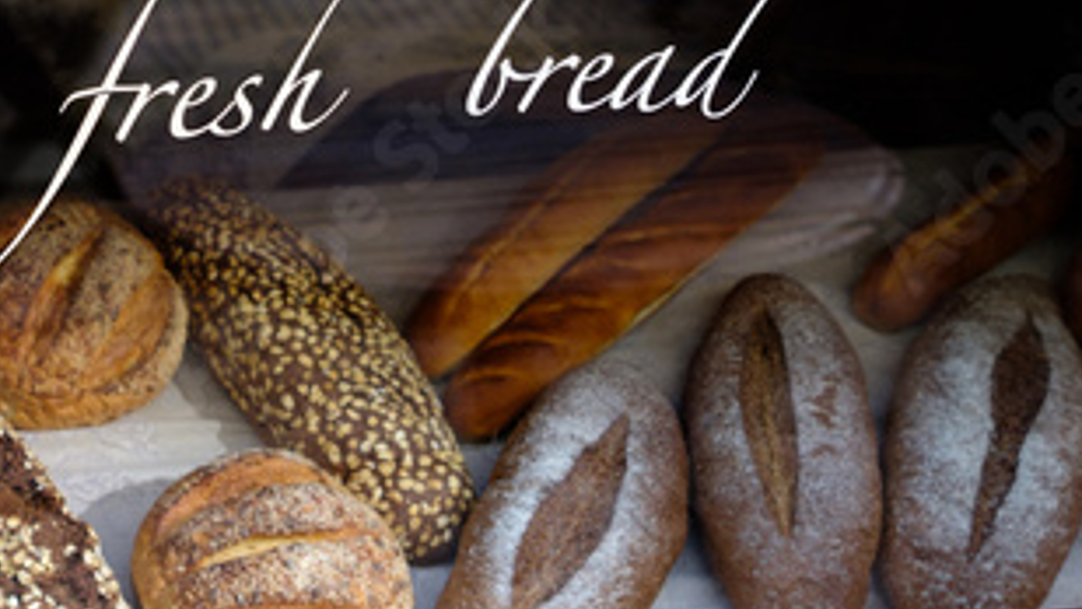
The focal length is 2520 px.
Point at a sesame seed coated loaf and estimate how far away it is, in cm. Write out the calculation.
Location: (313, 358)
Edges: (169, 183), (456, 537)
Size in pixels = sqrt((456 - 169)**2 + (537 - 183)**2) = 456 px
Physical size ~ 24.1 cm
Depth = focal length * physical size / size in pixels = 2520 * 24.1 / 456 = 133.2 cm
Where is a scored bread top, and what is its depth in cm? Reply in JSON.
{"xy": [271, 586], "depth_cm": 122.3}
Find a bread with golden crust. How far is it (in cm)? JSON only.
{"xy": [985, 467], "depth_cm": 135.9}
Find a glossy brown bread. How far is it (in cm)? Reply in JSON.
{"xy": [786, 474], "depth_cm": 133.9}
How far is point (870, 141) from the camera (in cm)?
144.4
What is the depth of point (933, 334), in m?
1.425
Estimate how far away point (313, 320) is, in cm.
134.1
